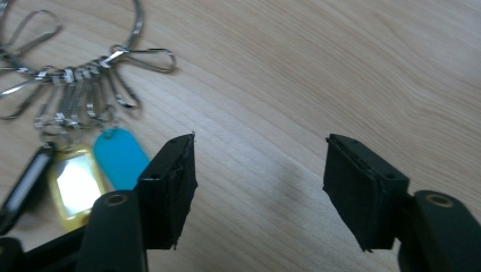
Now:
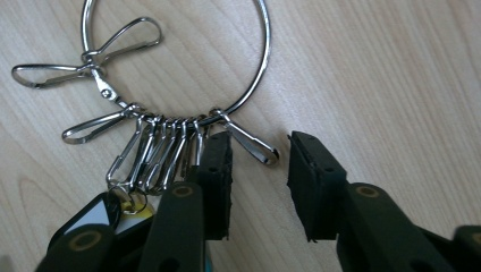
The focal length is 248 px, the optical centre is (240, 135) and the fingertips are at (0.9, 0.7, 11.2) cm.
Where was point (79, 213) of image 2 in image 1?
[25, 171]
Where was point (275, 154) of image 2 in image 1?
[171, 60]
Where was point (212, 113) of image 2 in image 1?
[113, 50]
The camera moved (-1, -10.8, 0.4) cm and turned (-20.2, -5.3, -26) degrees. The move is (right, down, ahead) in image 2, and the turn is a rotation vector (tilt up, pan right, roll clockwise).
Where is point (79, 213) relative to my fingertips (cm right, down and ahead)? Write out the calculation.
In image 1: (25, 171)
Lens distortion: small
With the camera's turn undone = (25, 171) rotated by (20.2, 5.3, 26) degrees = (73, -9)
Parallax in y = -9 - 213 = -222 px
Pixels from centre = -9 - 135 = -144 px
Depth = (focal length * move down - pixels from centre * move ahead) / parallax = (248 * (-10.8) - (-144) * 0.4) / (-222) = (-2678.4 - (-57.6)) / (-222) = -2620.8 / (-222) = 11.8 cm
Right of the camera = (x - centre x) * depth / focal length = (79 - 240) * 11.8 / 248 = -7.7 cm
Down from the camera = (y - centre y) * depth / focal length = (213 - 135) * 11.8 / 248 = 3.7 cm
Offset = (right, down, depth) - fingertips = (-7.7, 3.7, 11.8) - (0.9, 0.7, 11.2) = (-8.6, 3.0, 0.6) cm
Between the fingers? no
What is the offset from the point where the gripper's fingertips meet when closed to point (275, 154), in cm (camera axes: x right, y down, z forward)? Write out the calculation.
In image 1: (171, 60)
Lens distortion: small
With the camera's turn undone = (171, 60) rotated by (20.2, 5.3, 26) degrees = (252, -71)
Parallax in y = -71 - 154 = -225 px
Pixels from centre = -71 - 135 = -206 px
Depth = (focal length * move down - pixels from centre * move ahead) / parallax = (248 * (-10.8) - (-206) * 0.4) / (-225) = (-2678.4 - (-82.4)) / (-225) = -2596 / (-225) = 11.5 cm
Right of the camera = (x - centre x) * depth / focal length = (275 - 240) * 11.5 / 248 = 1.6 cm
Down from the camera = (y - centre y) * depth / focal length = (154 - 135) * 11.5 / 248 = 0.9 cm
Offset = (right, down, depth) - fingertips = (1.6, 0.9, 11.5) - (0.9, 0.7, 11.2) = (0.7, 0.2, 0.3) cm
Between the fingers? yes
